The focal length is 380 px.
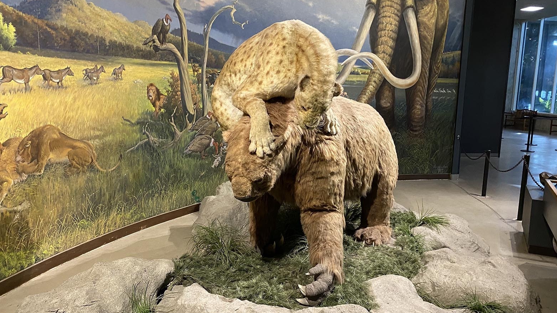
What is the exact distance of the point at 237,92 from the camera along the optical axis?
1988 millimetres

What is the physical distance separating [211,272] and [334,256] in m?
0.96

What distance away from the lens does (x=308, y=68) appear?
1898 millimetres

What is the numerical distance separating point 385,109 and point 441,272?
4.33 meters

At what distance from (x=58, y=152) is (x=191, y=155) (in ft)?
6.02

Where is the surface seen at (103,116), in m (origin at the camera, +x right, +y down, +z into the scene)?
(-1.88, -0.43, 4.05)

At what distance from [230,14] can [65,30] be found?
2523mm

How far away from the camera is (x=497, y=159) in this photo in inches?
345

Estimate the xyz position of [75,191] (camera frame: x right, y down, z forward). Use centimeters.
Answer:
(-202, 35, 374)

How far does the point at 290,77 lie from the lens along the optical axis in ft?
6.35

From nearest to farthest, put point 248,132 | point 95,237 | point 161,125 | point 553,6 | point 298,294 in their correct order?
point 248,132
point 298,294
point 95,237
point 161,125
point 553,6

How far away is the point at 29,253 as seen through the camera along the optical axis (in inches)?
130

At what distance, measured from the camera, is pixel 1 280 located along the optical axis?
307 cm

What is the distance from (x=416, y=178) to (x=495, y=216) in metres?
1.97

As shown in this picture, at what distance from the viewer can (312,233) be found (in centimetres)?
239

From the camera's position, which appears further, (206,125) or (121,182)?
(206,125)

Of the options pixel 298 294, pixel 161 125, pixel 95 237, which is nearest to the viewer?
pixel 298 294

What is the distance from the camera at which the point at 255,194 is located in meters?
1.96

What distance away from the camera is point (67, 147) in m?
3.66

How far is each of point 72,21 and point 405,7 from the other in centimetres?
496

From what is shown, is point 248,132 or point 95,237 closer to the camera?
point 248,132

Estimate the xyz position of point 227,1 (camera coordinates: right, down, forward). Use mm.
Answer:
(-739, -2262, 5498)
